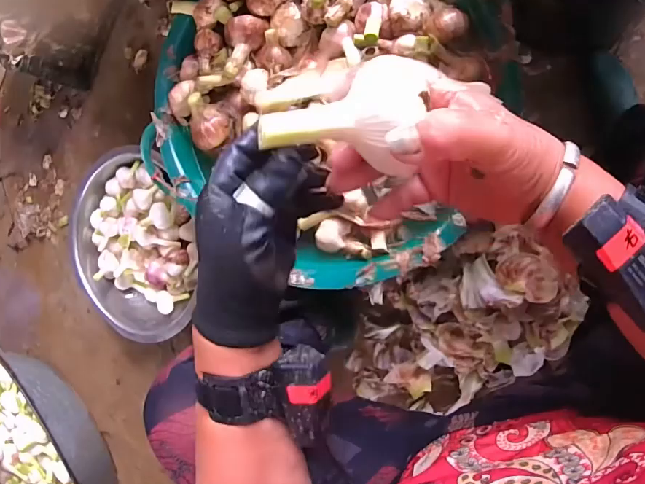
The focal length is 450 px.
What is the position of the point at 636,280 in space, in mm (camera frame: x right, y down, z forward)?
(140, 24, 168)

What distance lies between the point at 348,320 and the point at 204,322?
0.46 metres

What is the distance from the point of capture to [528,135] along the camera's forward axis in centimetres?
20.7

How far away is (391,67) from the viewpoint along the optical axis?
224 millimetres

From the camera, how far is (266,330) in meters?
0.31

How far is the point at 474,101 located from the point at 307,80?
111 mm

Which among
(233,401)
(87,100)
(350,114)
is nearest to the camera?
(350,114)

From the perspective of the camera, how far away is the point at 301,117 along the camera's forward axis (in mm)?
227

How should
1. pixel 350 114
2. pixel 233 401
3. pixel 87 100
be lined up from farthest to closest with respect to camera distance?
1. pixel 87 100
2. pixel 233 401
3. pixel 350 114

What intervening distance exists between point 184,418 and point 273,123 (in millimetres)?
262

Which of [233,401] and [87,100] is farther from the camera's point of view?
[87,100]

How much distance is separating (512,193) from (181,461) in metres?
0.34

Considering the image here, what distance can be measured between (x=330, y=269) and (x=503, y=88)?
325mm

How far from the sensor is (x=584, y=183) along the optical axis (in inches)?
8.38

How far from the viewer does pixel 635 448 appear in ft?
0.60

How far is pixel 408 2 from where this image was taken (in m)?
0.53

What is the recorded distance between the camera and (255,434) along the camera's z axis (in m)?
0.29

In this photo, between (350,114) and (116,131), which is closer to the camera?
(350,114)

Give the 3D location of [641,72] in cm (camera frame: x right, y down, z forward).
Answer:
(49.9, -25.4, 53.6)

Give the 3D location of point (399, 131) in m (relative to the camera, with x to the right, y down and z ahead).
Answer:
(0.036, -0.051, 0.202)

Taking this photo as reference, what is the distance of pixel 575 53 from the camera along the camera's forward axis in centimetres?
53.2

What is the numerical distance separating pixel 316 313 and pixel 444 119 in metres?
0.47
